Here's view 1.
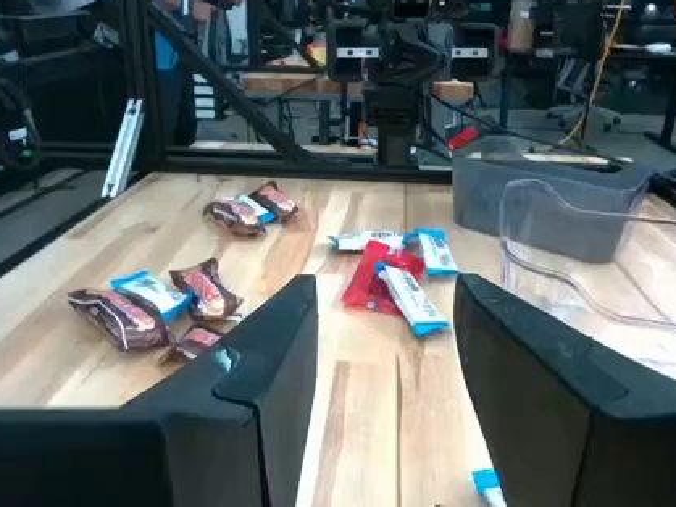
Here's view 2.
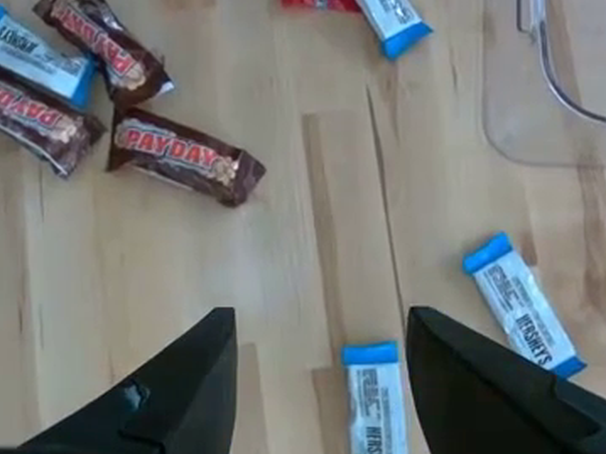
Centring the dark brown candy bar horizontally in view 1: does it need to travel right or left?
right
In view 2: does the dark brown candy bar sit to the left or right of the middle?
left
